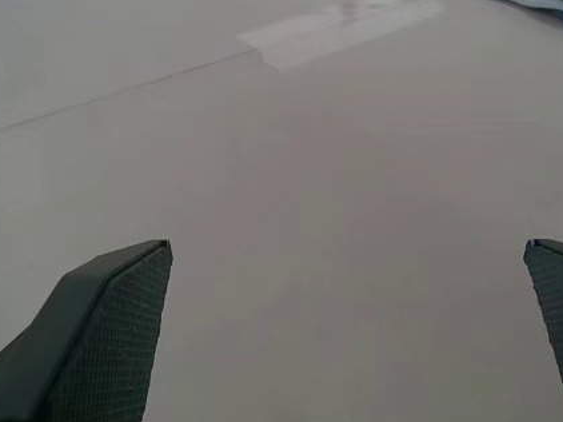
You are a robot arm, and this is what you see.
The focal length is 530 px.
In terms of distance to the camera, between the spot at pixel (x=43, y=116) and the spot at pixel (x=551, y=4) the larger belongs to the spot at pixel (x=551, y=4).
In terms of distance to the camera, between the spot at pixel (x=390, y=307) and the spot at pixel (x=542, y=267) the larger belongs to the spot at pixel (x=390, y=307).
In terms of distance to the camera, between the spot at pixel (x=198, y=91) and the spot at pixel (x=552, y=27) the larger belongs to the spot at pixel (x=552, y=27).
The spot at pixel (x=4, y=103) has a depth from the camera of 0.299 m.
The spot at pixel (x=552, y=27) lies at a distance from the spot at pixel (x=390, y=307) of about 0.302 m.
